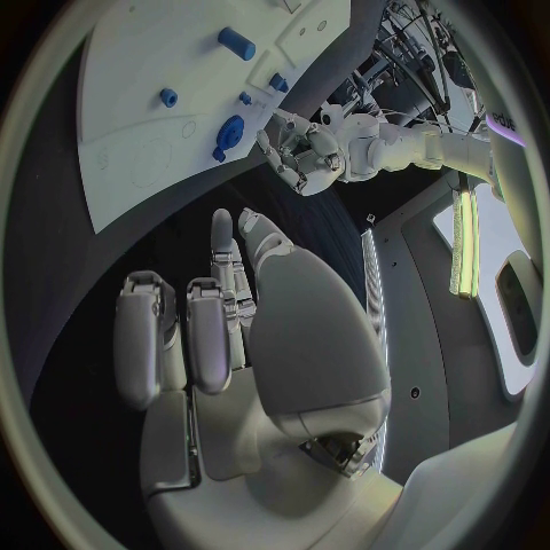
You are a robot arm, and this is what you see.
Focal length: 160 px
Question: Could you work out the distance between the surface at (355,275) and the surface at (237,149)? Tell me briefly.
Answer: 214.6 centimeters

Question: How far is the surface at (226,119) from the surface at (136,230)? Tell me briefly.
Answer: Approximately 21.6 centimeters.

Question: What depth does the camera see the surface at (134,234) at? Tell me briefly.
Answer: Around 20.4 centimeters.

